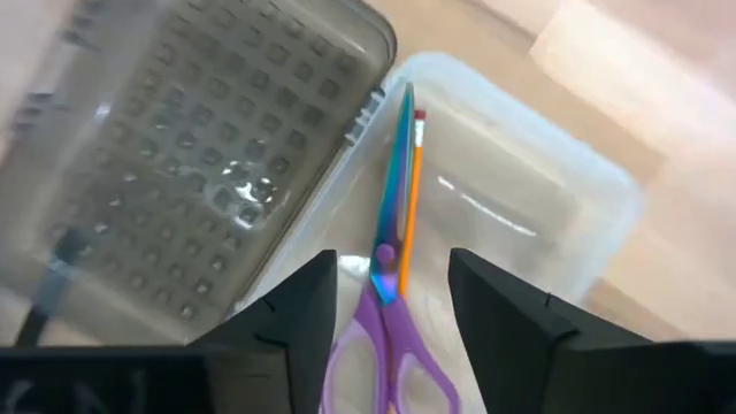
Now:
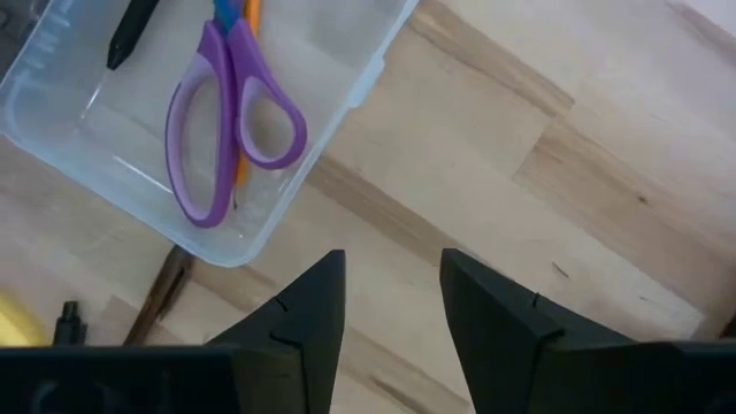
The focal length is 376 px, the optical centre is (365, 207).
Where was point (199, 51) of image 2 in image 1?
[355, 316]
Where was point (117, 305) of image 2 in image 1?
out of view
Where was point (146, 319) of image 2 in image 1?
out of view
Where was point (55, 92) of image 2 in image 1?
hidden
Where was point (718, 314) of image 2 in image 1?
out of view
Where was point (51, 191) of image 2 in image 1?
out of view
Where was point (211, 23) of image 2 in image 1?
[367, 294]
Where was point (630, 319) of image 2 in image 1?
out of view
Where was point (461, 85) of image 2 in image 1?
hidden
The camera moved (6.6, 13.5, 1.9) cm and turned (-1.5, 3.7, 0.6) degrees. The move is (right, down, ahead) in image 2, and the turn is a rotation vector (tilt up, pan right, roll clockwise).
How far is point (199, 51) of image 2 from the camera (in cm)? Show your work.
Same point in image 1: (355, 316)
Lens distortion: small
Without the rotation = (355, 316) rotated by (1.5, -3.7, -0.6) degrees = (332, 306)
Parallax in y = 306 - 51 = 255 px
Pixels from centre = 306 - 207 = 99 px
Depth = (focal length * move down - pixels from centre * move ahead) / parallax = (376 * 13.5 - 99 * 1.9) / 255 = (5076 - 188.1) / 255 = 4887.9 / 255 = 19.2 cm
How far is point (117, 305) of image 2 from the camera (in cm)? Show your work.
Same point in image 1: out of view, so can't triangulate
Depth ≈ 21.0 cm
